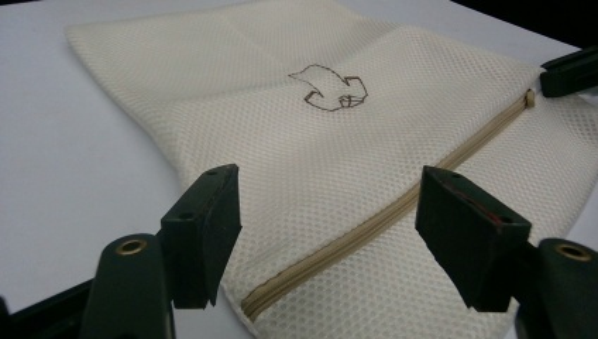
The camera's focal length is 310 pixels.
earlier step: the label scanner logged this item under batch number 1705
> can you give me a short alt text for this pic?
white mesh laundry bag between dark gripper fingers
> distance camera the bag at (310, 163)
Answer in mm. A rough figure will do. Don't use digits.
two hundred four millimetres
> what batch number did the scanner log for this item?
it was logged under batch number 1705.
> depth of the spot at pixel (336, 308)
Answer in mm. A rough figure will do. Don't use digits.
one hundred forty-three millimetres
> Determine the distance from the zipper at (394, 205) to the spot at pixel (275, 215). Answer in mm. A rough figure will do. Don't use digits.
seventy-one millimetres
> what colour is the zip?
tan or beige
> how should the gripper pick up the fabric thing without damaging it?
pinch a fold gently, don't snag the mesh
